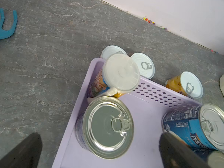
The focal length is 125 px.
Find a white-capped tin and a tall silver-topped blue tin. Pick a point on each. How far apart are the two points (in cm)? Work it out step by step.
White-capped tin: at (121, 72), depth ≈ 20.5 cm
Tall silver-topped blue tin: at (108, 126), depth ≈ 18.9 cm
Gap across the image ≈ 7.9 cm
Depth gap = 20.5 - 18.9 = 1.6 cm
Straight-line distance = √(gap across the image² + depth gap²) = √(7.9² + 1.6²) = 8.1 cm
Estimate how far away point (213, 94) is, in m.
0.445
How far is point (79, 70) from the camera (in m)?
0.345
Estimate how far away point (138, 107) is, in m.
0.342
